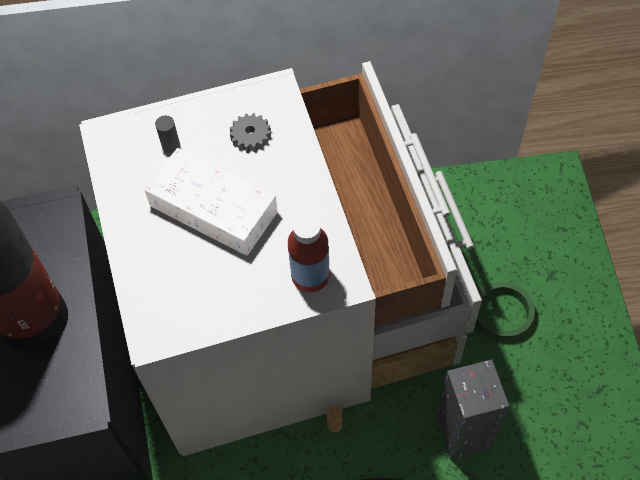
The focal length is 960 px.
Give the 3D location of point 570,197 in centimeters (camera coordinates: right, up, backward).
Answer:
(42.7, 7.2, -164.2)

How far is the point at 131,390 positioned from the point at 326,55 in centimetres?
72.4

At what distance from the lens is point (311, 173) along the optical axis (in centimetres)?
124.8

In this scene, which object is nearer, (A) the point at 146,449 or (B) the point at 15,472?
(B) the point at 15,472

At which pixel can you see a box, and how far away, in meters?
[471, 409], 1.267 meters

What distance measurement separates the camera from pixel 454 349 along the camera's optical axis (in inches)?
56.56

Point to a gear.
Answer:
(250, 126)

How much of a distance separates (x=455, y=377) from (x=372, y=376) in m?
0.18

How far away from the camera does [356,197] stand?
1364 millimetres

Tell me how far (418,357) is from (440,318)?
0.13m

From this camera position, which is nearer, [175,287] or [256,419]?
[175,287]

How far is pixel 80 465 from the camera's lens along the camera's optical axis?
125.3 cm

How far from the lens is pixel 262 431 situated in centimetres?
145.3

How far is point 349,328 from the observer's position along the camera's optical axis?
47.78 inches

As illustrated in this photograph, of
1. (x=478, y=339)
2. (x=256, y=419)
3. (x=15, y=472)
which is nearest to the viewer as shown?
(x=15, y=472)

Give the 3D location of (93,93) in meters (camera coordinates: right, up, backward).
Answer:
(-0.417, 0.270, -1.776)

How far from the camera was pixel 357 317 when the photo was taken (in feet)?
3.91

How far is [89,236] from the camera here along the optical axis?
4.330 ft

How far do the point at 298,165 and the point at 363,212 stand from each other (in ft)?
0.47
